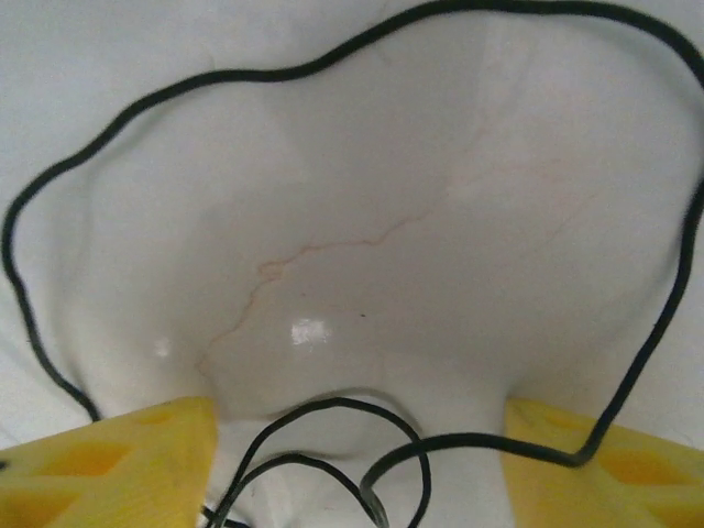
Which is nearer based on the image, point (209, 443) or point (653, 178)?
point (653, 178)

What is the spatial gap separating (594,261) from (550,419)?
0.030m

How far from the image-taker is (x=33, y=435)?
10.2cm

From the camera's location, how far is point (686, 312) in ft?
0.256

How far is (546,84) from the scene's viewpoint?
0.211 feet

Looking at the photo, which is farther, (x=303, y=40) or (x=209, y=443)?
(x=209, y=443)

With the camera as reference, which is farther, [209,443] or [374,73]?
[209,443]

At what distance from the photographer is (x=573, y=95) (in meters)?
0.065

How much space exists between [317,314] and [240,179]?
2.9cm

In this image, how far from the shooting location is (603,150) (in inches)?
2.66

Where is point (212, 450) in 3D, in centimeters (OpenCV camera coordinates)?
(-3.0, 4.1, 9.5)

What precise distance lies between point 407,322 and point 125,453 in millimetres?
53

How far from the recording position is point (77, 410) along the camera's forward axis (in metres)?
0.098

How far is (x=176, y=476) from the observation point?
3.03 inches

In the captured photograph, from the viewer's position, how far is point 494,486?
99mm

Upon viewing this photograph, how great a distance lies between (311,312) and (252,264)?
0.015 metres

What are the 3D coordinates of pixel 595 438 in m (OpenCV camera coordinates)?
(0.041, 0.029, 0.072)

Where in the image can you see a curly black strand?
(221, 77)
